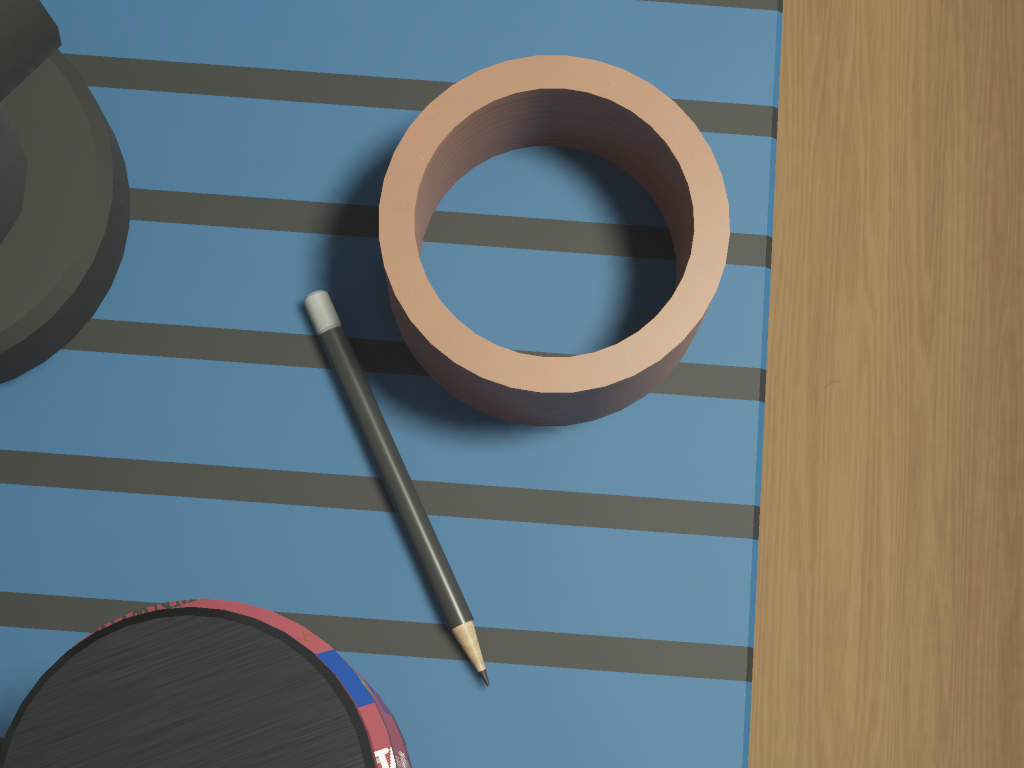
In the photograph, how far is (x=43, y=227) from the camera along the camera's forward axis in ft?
1.74

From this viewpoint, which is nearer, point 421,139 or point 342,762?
point 342,762

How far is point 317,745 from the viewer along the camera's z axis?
1.322ft

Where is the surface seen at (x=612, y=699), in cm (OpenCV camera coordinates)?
(2.8, 8.9, 54.2)

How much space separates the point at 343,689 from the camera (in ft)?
1.34

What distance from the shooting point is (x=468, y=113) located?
0.53 metres

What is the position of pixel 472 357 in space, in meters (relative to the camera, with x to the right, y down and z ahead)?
(-0.011, -0.007, 0.512)

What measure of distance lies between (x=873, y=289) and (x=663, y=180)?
26.84 inches

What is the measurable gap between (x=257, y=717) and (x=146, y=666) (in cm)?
2.6

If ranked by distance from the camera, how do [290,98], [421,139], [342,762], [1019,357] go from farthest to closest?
[1019,357], [290,98], [421,139], [342,762]

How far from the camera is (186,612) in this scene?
16.10 inches

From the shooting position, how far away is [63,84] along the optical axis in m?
0.54

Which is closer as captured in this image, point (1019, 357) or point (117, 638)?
point (117, 638)

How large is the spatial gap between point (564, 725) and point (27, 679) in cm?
15.1

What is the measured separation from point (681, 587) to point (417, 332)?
0.352 feet

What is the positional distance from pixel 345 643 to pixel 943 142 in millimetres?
789

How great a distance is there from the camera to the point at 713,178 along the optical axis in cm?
52.4

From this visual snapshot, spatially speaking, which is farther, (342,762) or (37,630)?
(37,630)

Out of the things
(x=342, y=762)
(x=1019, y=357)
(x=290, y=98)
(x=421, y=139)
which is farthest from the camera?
(x=1019, y=357)

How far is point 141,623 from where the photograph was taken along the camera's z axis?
1.337 ft

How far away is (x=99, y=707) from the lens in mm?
404

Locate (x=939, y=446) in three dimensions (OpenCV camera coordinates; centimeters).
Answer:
(26.4, 3.9, 118.6)

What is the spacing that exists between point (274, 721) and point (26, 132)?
212mm
